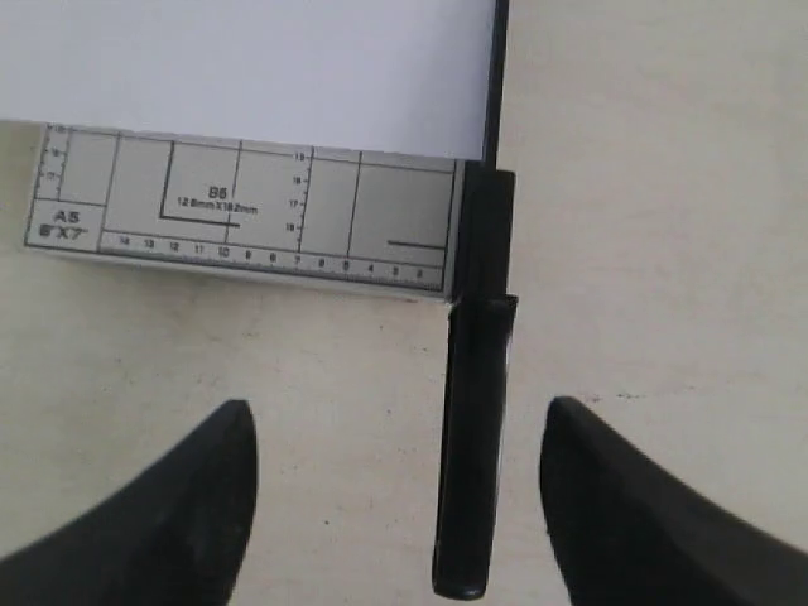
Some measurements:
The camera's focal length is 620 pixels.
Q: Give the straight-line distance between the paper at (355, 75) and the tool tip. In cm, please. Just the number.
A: 18.5
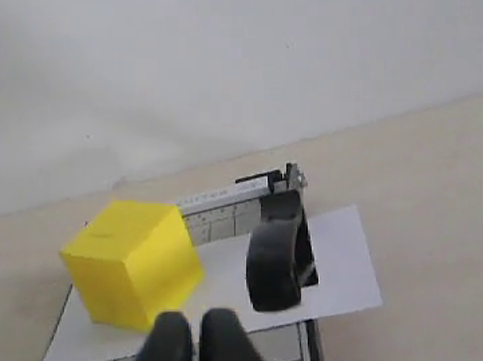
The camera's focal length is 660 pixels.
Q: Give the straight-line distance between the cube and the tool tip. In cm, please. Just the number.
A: 28.3
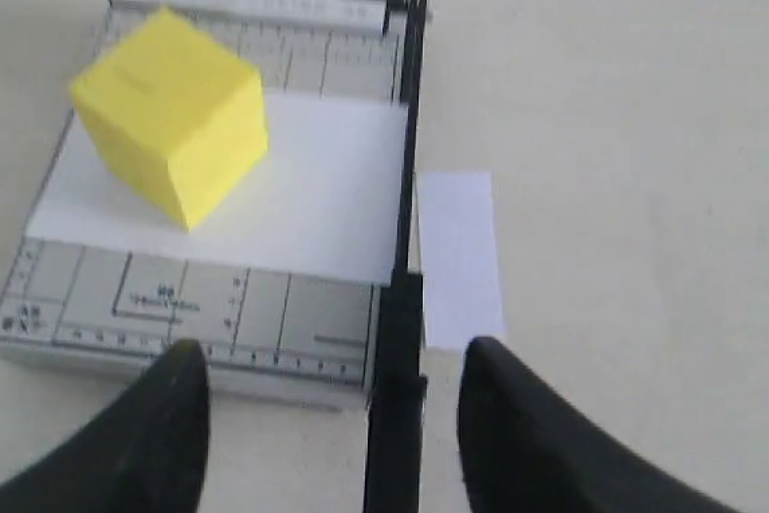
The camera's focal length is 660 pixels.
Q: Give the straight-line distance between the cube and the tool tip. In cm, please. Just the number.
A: 19.6
